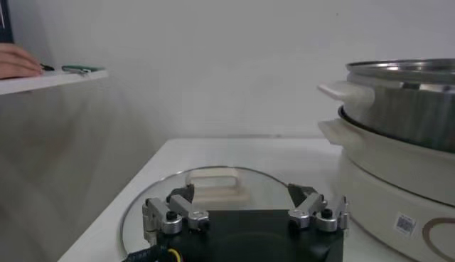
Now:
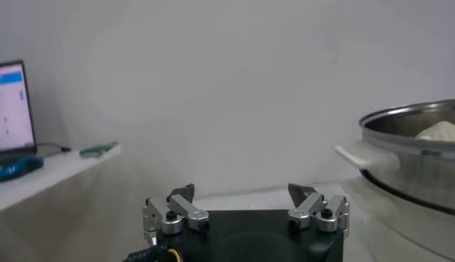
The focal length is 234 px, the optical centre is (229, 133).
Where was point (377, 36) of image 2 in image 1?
out of view
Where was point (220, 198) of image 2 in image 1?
[202, 139]
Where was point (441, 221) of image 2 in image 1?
[398, 151]
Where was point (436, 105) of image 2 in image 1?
[423, 63]
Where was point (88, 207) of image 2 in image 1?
[71, 134]
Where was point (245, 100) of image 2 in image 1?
[240, 42]
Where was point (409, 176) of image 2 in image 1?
[381, 109]
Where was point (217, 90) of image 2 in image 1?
[212, 27]
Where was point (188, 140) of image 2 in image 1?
[176, 77]
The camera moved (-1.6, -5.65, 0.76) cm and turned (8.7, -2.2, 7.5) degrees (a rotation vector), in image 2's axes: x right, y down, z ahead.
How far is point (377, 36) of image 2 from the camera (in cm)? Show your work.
Match in image 1: out of view, so can't triangulate
Estimated depth ≈ 57.4 cm
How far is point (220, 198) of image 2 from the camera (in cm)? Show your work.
Match in image 1: (202, 139)
Lens distortion: small
Corrected for the turn = (202, 139) rotated by (-8.7, 2.2, -7.5) degrees = (214, 178)
Shift in y = 178 - 198 = -20 px
Pixels from centre = 178 - 133 = 45 px
Depth = (focal length · move down - pixels from centre · move ahead) / shift = (234 · (-5.65) - 45 · 0.76) / (-20) = (-1322.1 - 34.2) / (-20) = -1356.3 / (-20) = 67.8 cm
